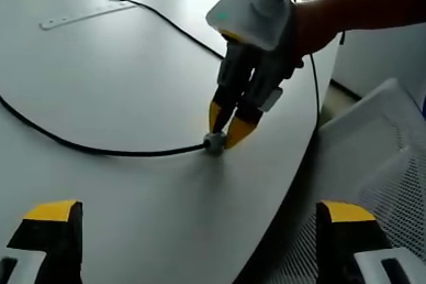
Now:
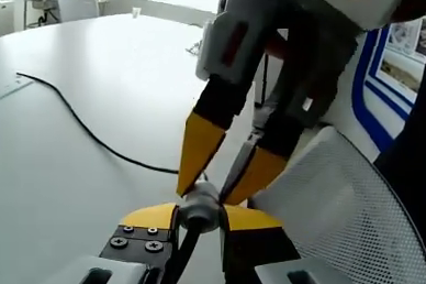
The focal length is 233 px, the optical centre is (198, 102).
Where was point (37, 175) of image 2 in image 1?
[135, 69]
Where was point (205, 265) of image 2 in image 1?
[264, 168]
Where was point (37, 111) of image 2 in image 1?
[140, 26]
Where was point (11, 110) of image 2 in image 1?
[114, 22]
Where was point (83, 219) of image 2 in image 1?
[170, 106]
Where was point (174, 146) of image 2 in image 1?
hidden
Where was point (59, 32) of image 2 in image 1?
out of view
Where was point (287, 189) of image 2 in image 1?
[347, 127]
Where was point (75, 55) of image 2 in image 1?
out of view
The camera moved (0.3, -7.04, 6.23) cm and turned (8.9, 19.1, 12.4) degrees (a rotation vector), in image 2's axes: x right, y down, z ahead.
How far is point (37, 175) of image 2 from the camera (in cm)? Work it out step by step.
Match in image 1: (135, 69)
Lens distortion: too large to triangulate
Depth by eye: about 27.1 cm
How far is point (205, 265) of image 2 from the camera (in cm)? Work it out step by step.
Match in image 1: (264, 168)
Lens distortion: too large to triangulate
Depth by eye: about 22.3 cm
